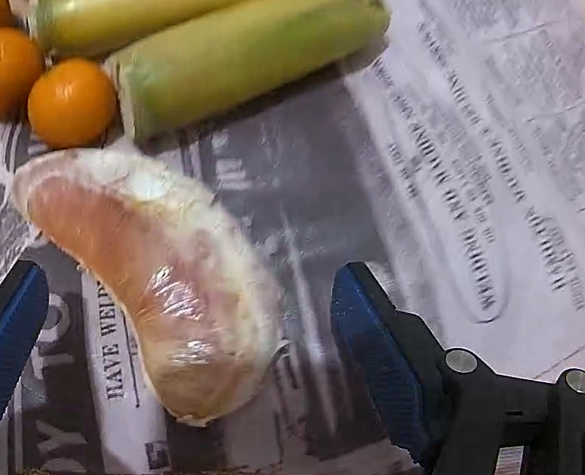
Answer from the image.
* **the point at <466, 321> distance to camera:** 5.6 in.
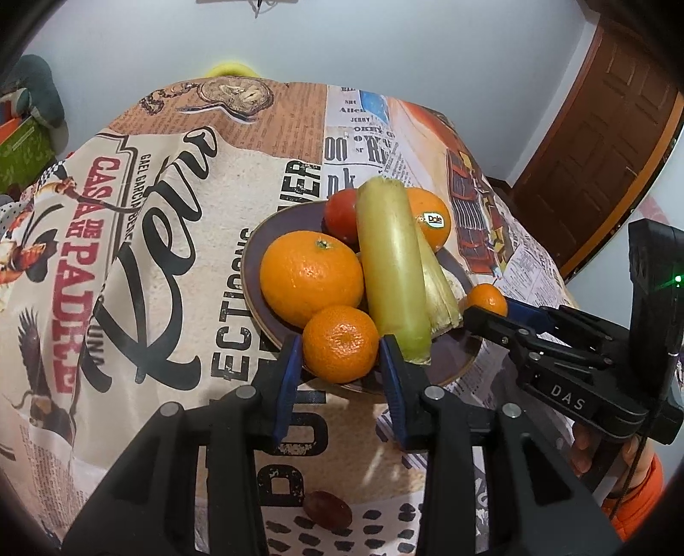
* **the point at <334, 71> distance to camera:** 36.2 in.
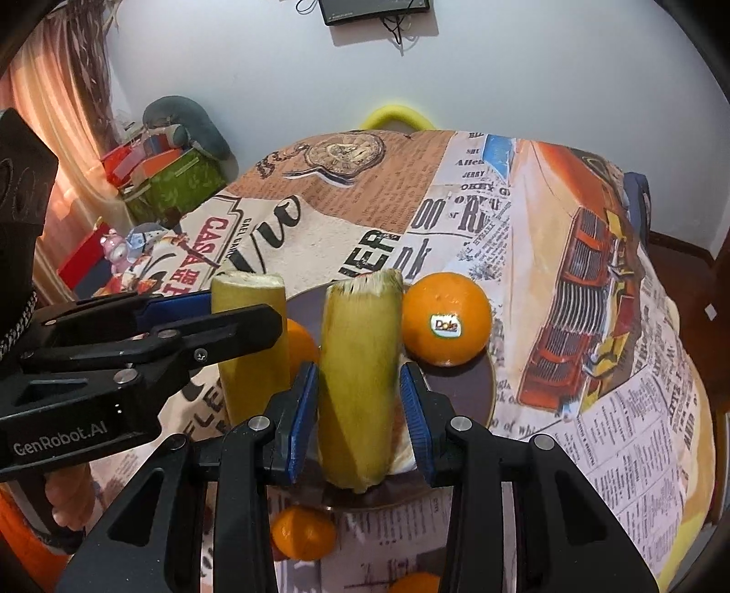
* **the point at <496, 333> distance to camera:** 8.1 in.
